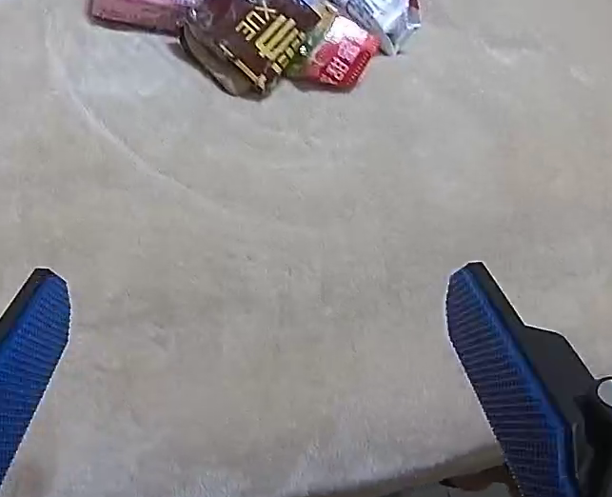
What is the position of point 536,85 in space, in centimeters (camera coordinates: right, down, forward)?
(18.2, -12.0, 42.2)

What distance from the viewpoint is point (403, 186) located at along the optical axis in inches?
12.02

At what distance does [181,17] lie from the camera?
28.7cm

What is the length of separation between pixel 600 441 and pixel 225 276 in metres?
0.192

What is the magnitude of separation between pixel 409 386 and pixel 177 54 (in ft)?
0.676

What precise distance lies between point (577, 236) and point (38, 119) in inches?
12.73

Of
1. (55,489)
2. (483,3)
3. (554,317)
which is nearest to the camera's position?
(55,489)

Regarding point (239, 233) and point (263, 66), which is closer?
point (239, 233)

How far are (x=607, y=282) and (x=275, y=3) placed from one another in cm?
27.9

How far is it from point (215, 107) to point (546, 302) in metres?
0.219

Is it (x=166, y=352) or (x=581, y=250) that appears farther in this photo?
(x=581, y=250)

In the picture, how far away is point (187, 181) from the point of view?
258 millimetres

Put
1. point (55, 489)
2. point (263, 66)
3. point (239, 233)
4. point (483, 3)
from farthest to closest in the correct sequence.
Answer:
point (483, 3) → point (263, 66) → point (239, 233) → point (55, 489)

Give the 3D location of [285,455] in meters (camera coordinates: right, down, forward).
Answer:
(-0.008, 0.091, 0.245)

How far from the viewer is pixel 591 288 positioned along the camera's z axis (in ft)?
1.152

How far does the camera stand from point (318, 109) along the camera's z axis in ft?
1.015

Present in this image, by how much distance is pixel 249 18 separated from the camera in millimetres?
280

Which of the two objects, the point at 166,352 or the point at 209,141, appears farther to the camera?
the point at 209,141

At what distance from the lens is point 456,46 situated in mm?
400

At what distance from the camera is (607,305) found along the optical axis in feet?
1.164

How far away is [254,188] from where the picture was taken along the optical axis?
0.271 metres

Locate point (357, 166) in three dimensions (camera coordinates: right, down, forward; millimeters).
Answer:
(26, -42, 299)

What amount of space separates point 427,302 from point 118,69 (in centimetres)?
19.2
